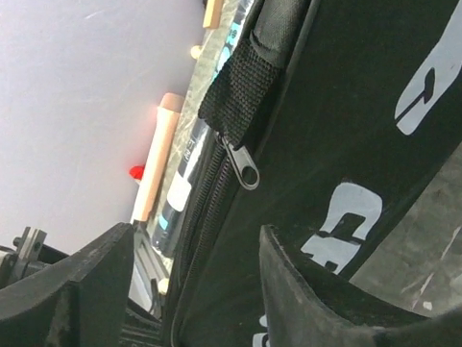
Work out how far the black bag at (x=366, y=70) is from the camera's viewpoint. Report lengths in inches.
6

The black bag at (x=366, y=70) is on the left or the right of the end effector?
right

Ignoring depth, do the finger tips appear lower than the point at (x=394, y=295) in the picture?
no

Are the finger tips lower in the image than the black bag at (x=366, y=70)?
yes

